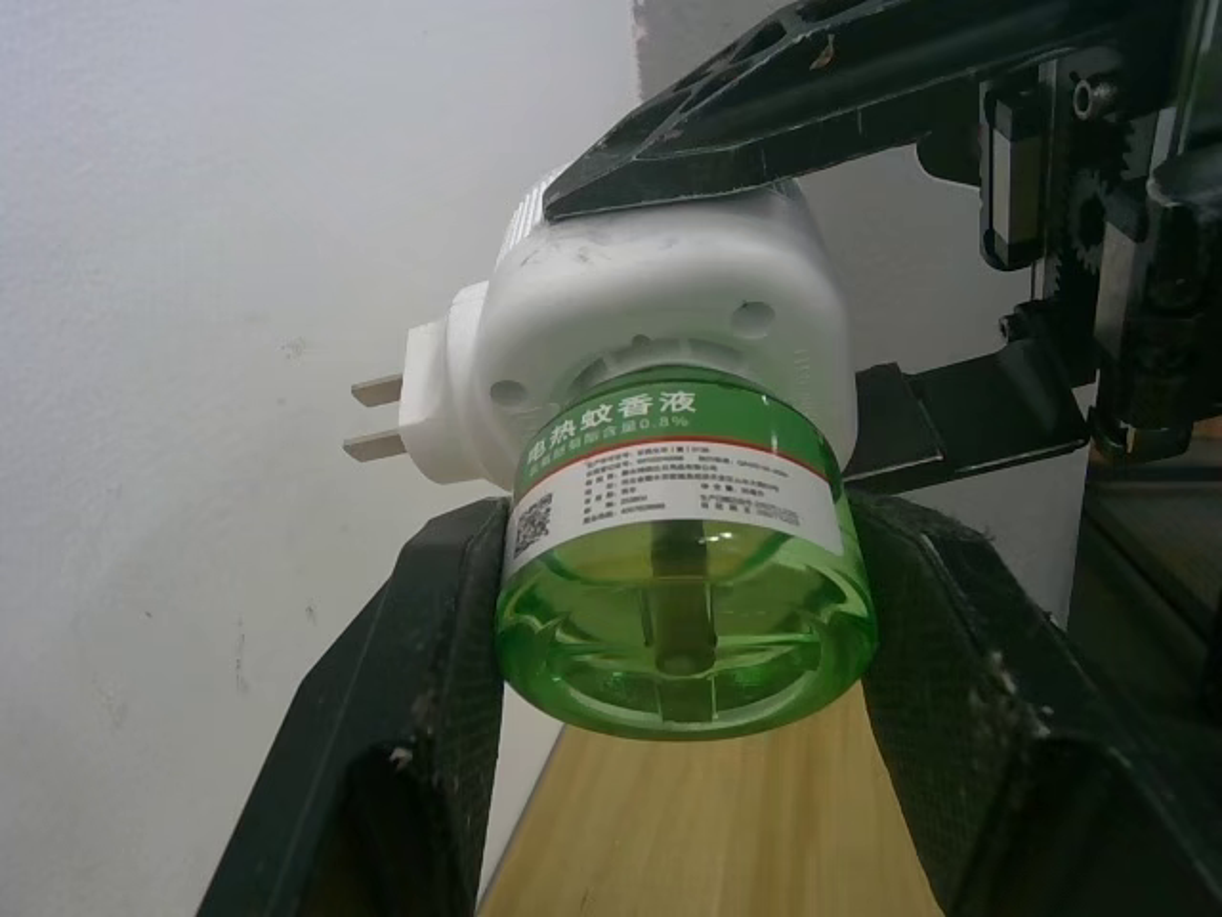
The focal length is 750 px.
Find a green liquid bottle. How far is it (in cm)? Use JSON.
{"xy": [684, 593], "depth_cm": 7.2}
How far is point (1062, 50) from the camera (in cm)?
8.5
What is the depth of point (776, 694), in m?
0.082
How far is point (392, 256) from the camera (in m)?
0.267
